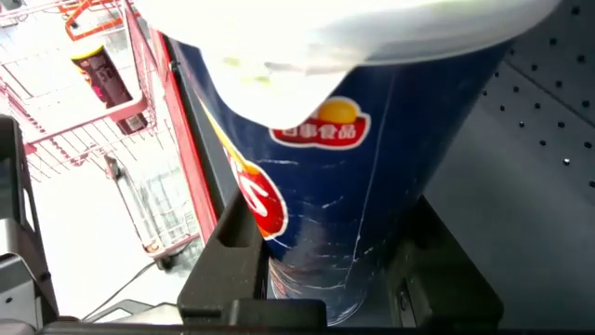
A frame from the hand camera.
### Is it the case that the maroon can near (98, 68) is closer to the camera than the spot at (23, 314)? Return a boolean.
false

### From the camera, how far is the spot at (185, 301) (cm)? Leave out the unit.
7

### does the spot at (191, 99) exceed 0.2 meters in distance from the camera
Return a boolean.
true

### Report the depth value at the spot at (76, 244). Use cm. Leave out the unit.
121

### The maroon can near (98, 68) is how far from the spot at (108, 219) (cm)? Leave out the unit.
85

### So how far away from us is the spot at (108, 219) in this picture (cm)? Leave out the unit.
125

